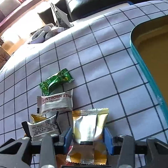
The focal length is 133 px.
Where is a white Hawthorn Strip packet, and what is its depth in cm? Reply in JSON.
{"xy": [55, 102], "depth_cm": 20.2}
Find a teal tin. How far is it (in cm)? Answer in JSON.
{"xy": [147, 75], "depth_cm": 15.7}
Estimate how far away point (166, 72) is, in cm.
17.0
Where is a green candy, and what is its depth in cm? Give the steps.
Pixel: (55, 81)
Edge pixels: (41, 90), (70, 73)
Size in pixels = √((70 − 41)² + (90 − 73)²) = 34 px
Physical size ≈ 5.9 cm
Distance = focal length × physical size / size in pixels = 133 × 5.9 / 34 = 23.1 cm
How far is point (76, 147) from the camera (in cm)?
13.1
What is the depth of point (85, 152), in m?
0.130
